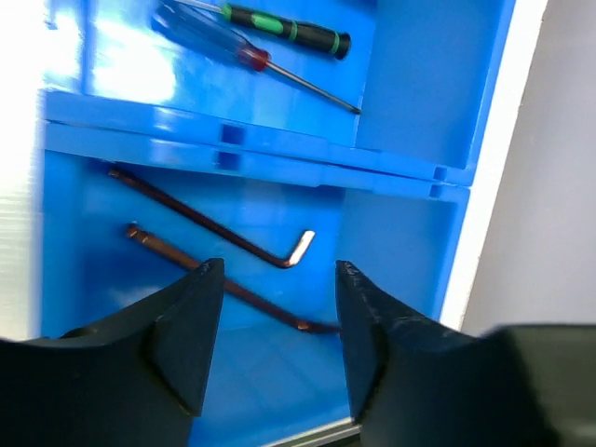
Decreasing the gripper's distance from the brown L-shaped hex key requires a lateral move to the left.
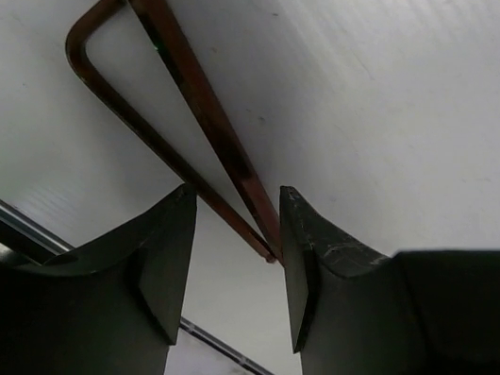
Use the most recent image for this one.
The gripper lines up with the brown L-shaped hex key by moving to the left.
